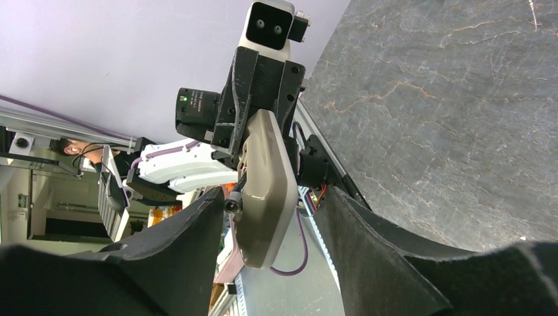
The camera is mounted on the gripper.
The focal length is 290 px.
Estimate the depth separation of the spot at pixel (x=88, y=199) relative to the spot at pixel (x=378, y=185). Give it in inches. Reply in plain English. Answer: With the spot at pixel (x=378, y=185) set to zero depth, the spot at pixel (x=88, y=199) sits at 212.4 in.
what is distance of the spot at pixel (x=204, y=133) to the camera
Give it in inches. Reply in plain English. Answer: Along the camera's viewing axis, the spot at pixel (x=204, y=133) is 14.0 in out.
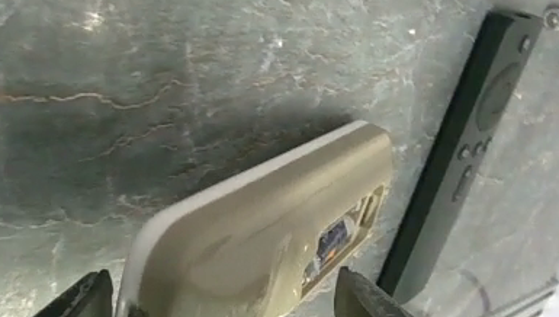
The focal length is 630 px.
Estimate the depth separation of the spot at pixel (x=336, y=34) relative to the spot at pixel (x=73, y=48). Give it in inches. Reply in plain English. Answer: With the spot at pixel (x=73, y=48) set to zero depth, the spot at pixel (x=336, y=34) sits at 2.6 in.
what is distance of the spot at pixel (x=474, y=165) to the camera
Give it in inches. Reply in plain English. Answer: Along the camera's viewing axis, the spot at pixel (x=474, y=165) is 12.0 in out.
